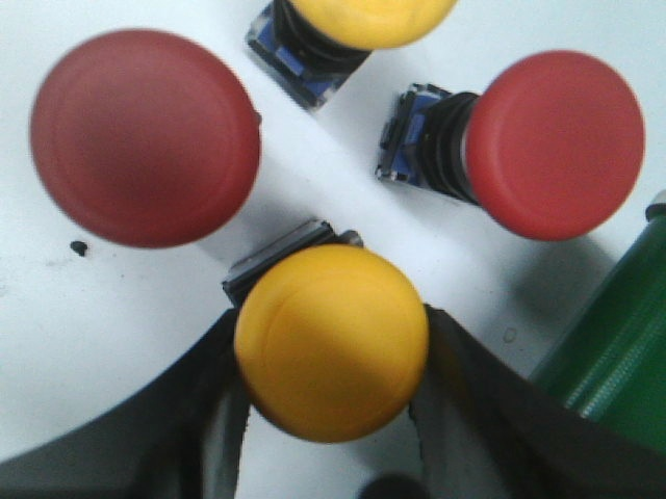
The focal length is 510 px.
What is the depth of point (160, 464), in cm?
6.3
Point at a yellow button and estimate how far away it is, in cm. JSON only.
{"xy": [330, 341], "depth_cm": 9.8}
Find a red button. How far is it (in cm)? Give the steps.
Pixel: (144, 137)
Edge pixels: (145, 29), (145, 247)
Size in pixels = 247 − 29 = 218 px
Real size ≈ 3.8 cm
Distance from the camera = focal length × real size / size in pixels = 510 × 3.8 / 218 = 8.9 cm
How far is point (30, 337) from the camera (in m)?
0.16
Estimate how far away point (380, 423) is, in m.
0.10
